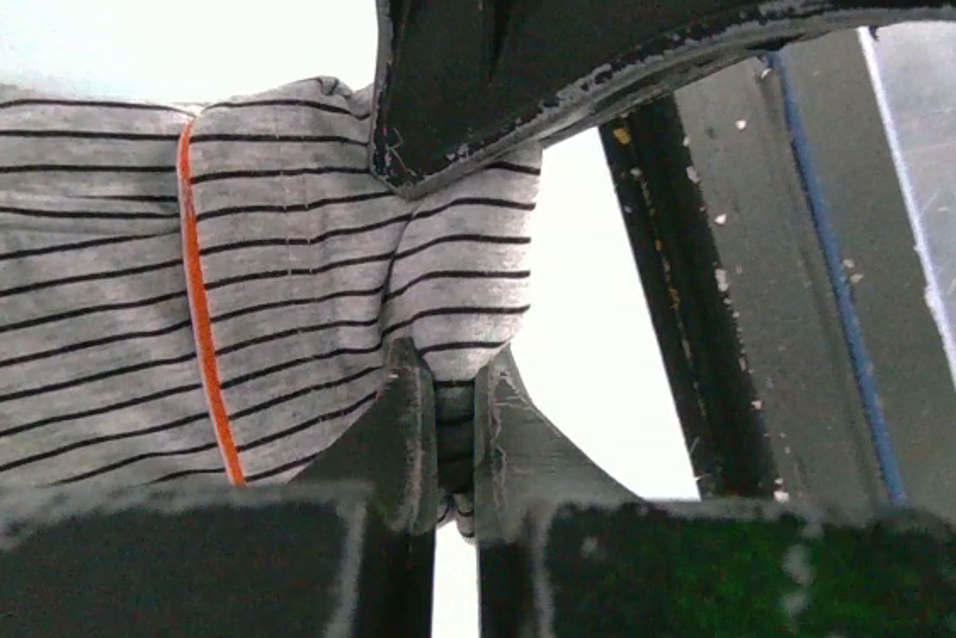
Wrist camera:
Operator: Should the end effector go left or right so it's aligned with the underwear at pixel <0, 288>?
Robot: left
